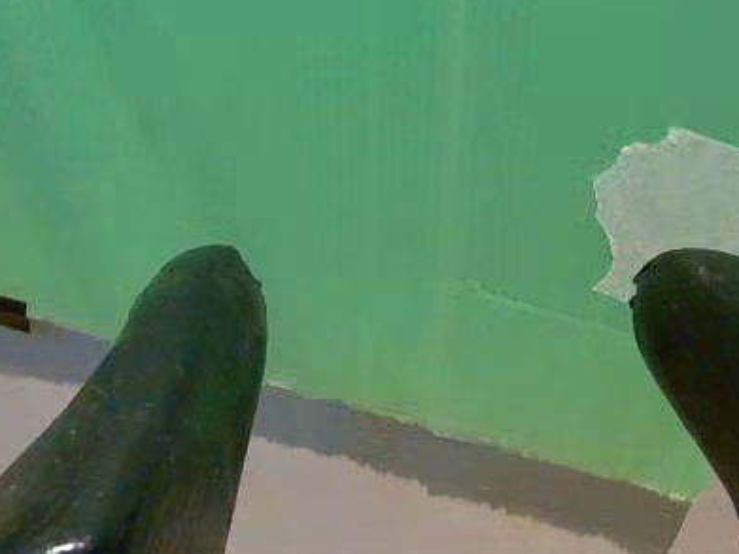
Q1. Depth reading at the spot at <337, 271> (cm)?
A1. 20.7

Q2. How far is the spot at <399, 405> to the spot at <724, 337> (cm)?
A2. 14.5

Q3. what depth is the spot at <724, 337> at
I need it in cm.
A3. 8.0

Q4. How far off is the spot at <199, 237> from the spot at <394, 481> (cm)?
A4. 11.0

